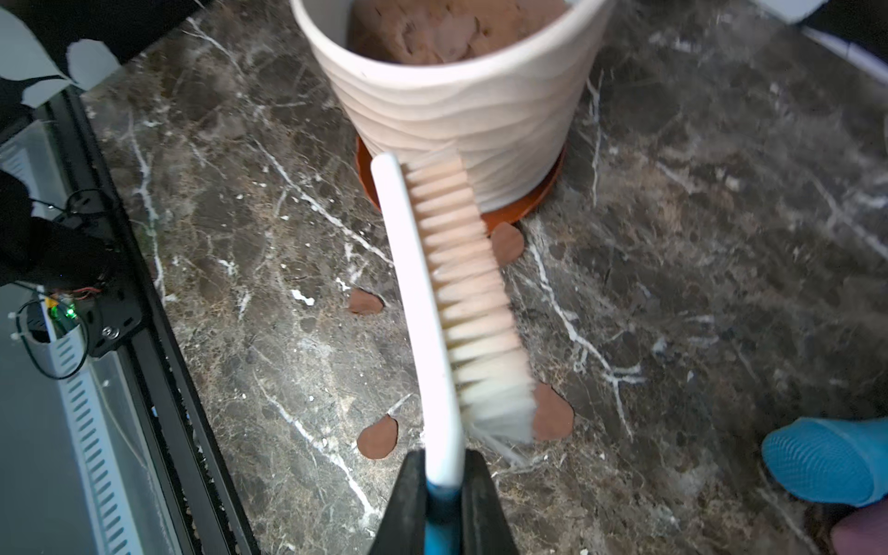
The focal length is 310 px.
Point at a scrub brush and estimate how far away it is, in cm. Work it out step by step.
Position in the image: (470, 357)
Endpoints: (413, 354), (519, 339)
Size in the image = √((519 - 413)² + (354 - 339)²) = 107 px
Physical size ≈ 3.0 cm
Distance from the camera = focal length · physical size / size in the image = 310 · 3.0 / 107 = 8.7 cm
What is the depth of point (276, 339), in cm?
32.0
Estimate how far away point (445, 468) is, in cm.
7.4
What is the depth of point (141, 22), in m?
0.465
